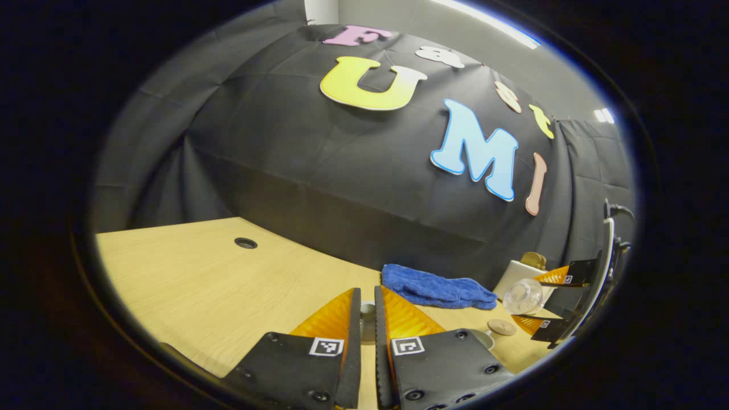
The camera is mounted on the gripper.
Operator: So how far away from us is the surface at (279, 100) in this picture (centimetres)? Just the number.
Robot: 44.1
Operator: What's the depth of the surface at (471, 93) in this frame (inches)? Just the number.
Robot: 20.1
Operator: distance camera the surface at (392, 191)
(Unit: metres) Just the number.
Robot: 0.500
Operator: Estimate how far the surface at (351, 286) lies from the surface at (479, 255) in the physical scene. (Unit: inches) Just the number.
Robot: 17.8
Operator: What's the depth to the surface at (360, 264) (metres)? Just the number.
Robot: 0.513
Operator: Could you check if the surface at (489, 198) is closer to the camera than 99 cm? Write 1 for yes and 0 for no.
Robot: 1
